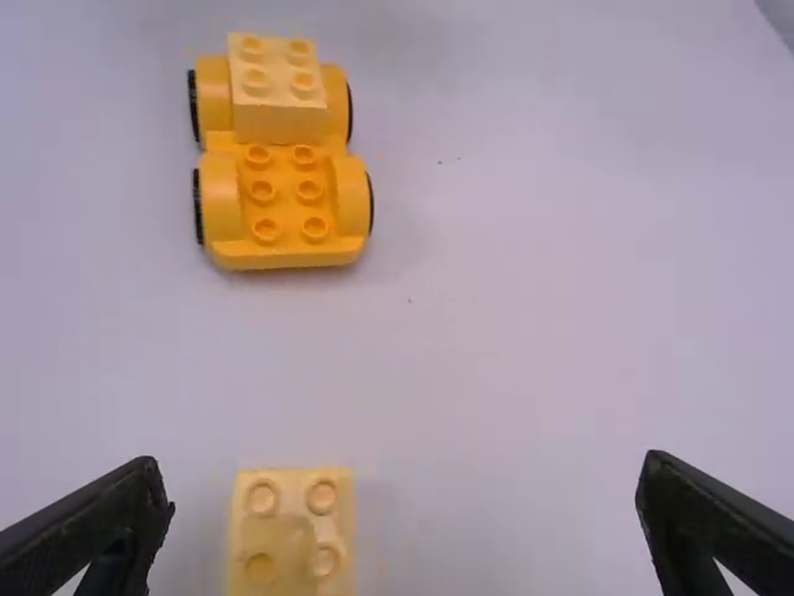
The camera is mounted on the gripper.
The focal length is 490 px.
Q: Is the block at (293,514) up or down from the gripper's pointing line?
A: The gripper should go down.
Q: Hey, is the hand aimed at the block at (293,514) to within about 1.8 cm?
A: Nope.
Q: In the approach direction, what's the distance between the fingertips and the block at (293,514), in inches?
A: Still 0.8 in.
